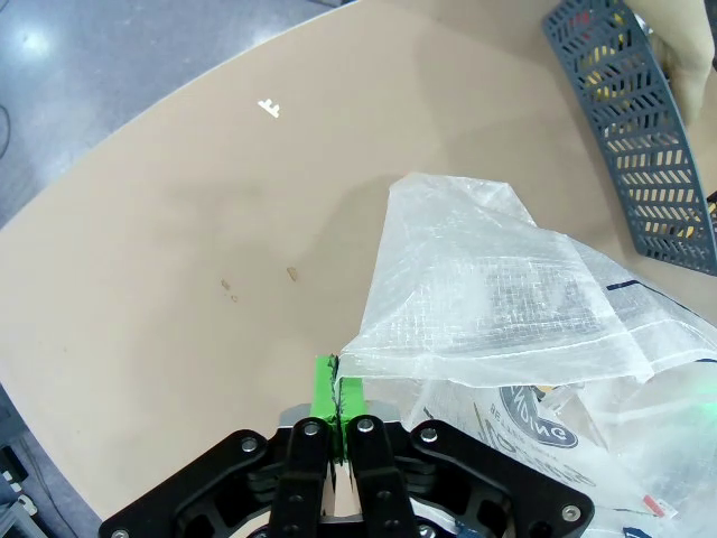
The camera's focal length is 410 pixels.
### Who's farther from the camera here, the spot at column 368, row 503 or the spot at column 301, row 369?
The spot at column 301, row 369

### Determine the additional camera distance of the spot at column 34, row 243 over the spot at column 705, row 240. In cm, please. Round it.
7 cm

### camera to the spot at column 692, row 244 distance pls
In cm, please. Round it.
26 cm

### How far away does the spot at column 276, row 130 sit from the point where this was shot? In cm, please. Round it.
32 cm

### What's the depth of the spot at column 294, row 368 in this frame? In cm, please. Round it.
35 cm

